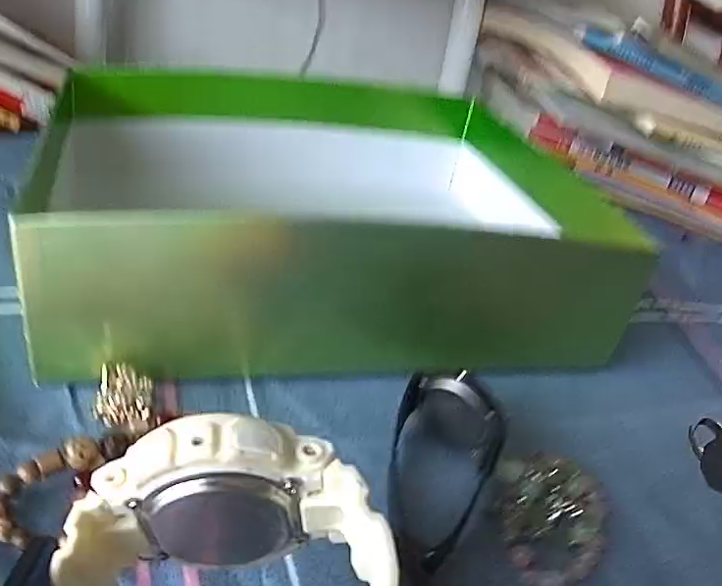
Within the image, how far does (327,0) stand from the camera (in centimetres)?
56.8

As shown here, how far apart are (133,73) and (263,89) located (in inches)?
3.19

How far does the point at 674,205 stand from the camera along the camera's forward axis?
0.520m

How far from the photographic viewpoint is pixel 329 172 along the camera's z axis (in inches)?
15.51

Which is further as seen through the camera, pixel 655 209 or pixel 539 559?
pixel 655 209

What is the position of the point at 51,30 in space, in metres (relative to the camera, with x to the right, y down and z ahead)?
(-0.274, -0.265, 0.485)

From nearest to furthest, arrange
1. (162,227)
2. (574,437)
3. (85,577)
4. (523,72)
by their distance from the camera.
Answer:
(85,577)
(162,227)
(574,437)
(523,72)

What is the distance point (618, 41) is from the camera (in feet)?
1.340

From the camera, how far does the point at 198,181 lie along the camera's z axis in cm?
35.9

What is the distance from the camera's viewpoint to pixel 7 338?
0.721 ft

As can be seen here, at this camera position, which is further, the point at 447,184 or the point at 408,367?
the point at 447,184

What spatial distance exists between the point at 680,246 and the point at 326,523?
487 millimetres

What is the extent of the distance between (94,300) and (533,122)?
1.370ft

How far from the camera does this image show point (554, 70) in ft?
1.528

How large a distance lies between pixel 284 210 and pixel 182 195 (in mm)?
62

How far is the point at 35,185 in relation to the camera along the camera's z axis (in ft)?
0.670

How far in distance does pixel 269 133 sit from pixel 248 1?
0.253 m

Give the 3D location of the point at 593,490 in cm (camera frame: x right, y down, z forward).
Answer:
(9.9, 7.5, 22.6)

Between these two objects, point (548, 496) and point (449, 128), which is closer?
point (548, 496)

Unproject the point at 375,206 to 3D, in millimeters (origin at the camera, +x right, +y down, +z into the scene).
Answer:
(10, -56, 389)

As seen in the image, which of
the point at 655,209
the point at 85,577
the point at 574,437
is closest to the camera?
the point at 85,577

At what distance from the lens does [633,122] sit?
1.481 ft
